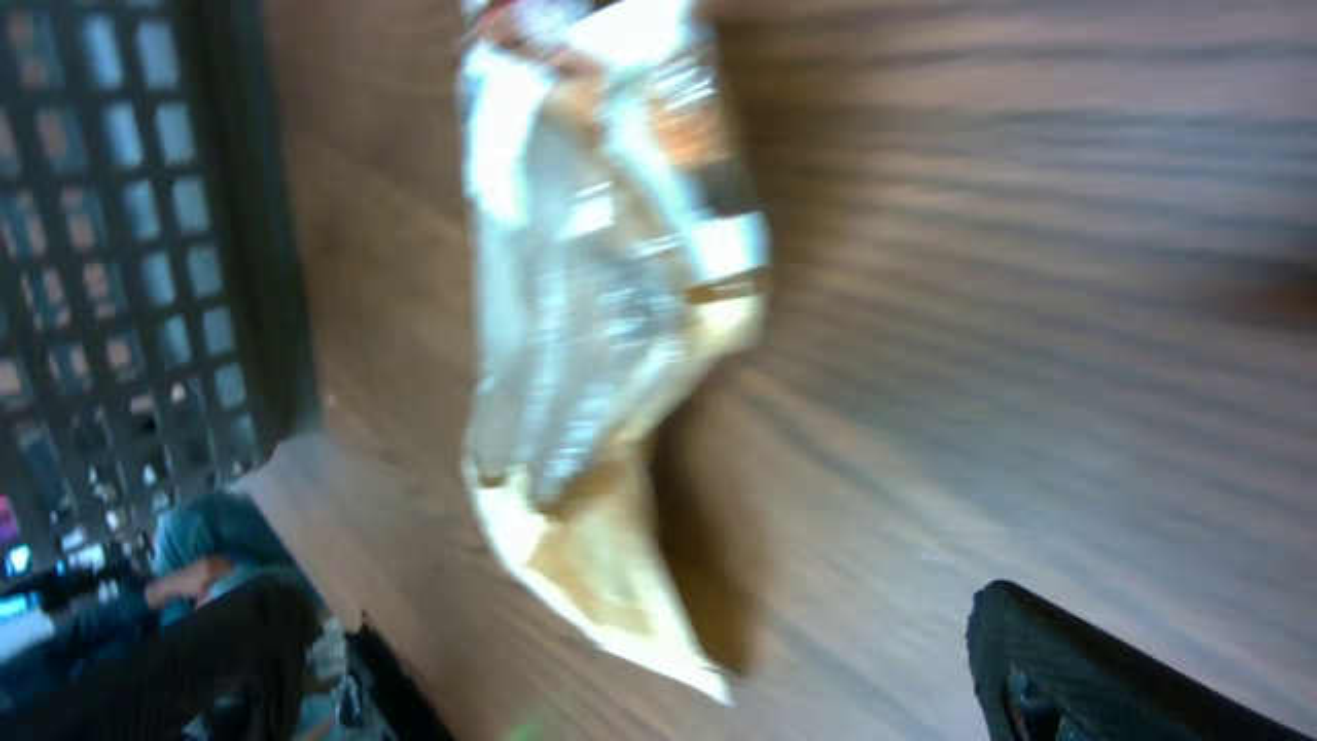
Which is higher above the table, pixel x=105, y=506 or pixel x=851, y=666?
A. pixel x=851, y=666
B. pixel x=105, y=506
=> B. pixel x=105, y=506
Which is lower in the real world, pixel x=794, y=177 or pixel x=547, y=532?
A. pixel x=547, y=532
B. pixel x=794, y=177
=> B. pixel x=794, y=177
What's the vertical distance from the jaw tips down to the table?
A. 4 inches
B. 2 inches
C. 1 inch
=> A. 4 inches
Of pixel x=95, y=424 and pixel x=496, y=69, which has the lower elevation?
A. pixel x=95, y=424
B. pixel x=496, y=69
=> B. pixel x=496, y=69
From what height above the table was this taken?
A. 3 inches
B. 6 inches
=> B. 6 inches
